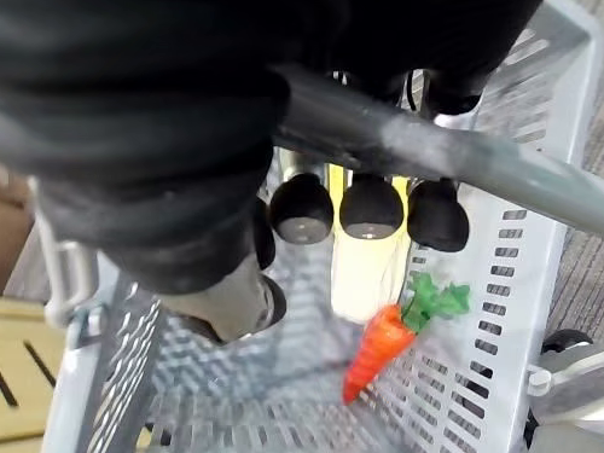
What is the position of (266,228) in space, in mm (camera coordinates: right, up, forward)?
(-11, -1, 108)

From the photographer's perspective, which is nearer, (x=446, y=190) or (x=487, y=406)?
(x=446, y=190)

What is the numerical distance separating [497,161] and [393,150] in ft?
0.088

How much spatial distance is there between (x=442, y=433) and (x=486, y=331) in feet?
0.295

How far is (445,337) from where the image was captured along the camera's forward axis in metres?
0.298

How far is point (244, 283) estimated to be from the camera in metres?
0.080

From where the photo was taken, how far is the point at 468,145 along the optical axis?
85 millimetres

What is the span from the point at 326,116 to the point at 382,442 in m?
0.337

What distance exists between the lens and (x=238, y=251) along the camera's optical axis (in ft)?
0.236

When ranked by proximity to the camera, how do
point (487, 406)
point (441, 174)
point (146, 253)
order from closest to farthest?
point (146, 253)
point (441, 174)
point (487, 406)

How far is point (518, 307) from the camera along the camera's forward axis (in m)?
0.243

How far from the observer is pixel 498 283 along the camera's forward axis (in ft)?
0.862

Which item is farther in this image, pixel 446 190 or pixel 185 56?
pixel 446 190

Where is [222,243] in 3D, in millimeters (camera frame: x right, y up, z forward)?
(-15, -3, 67)

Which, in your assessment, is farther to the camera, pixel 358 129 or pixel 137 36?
pixel 358 129

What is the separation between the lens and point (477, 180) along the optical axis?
9.1 centimetres

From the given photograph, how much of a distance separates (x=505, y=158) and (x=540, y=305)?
189 millimetres

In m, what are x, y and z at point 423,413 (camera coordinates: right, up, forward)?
(0.103, -0.159, 0.301)

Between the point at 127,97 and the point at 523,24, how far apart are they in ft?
0.241

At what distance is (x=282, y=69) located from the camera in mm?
60

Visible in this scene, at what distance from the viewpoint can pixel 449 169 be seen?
8.8 centimetres

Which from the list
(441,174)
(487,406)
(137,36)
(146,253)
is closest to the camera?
(137,36)
